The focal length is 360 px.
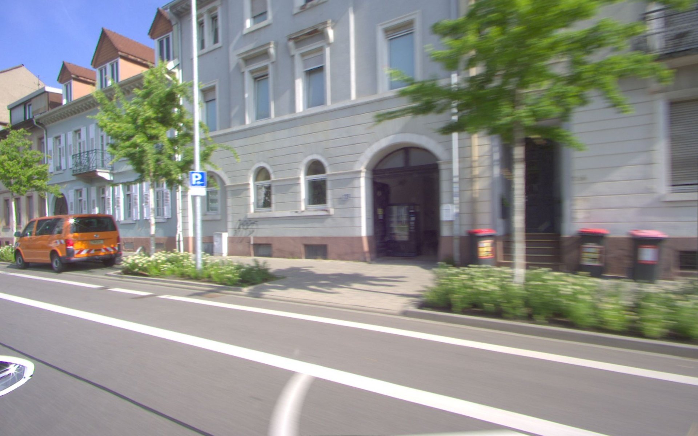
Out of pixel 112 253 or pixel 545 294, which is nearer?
pixel 545 294

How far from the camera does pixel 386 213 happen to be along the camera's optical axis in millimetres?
13151

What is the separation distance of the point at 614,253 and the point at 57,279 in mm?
16113

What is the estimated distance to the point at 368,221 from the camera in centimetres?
1219

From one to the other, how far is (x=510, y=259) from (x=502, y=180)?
232 cm

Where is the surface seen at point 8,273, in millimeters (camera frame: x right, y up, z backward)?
(-12735, -1764, -13316)

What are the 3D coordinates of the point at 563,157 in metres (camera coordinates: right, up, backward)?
(5.76, 1.75, -9.61)

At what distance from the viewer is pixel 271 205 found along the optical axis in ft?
54.6

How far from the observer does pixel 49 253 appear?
1284 centimetres

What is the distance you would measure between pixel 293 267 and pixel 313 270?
3.39 feet

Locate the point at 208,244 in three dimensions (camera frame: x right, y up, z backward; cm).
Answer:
(-636, -86, -1613)

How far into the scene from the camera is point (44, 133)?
2473 centimetres

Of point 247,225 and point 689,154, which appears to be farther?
point 247,225

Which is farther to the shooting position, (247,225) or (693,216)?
(247,225)

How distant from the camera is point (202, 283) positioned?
31.2ft

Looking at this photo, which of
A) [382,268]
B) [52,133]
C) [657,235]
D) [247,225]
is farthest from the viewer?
[52,133]

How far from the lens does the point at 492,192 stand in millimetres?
9786

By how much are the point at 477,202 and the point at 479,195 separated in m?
0.23

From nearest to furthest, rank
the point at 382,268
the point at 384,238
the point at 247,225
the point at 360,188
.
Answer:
the point at 382,268
the point at 360,188
the point at 384,238
the point at 247,225

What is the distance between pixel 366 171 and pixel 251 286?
17.9 ft

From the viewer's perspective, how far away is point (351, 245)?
1207 centimetres

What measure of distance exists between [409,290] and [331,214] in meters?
5.33

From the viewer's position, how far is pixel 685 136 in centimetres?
791
